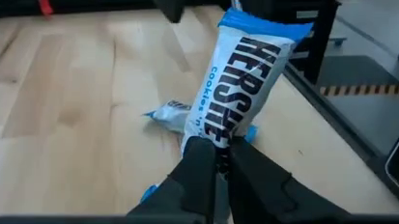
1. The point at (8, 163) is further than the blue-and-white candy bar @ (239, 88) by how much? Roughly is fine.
~12 cm
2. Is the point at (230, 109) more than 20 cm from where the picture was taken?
nope
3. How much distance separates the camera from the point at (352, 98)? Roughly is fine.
~188 cm
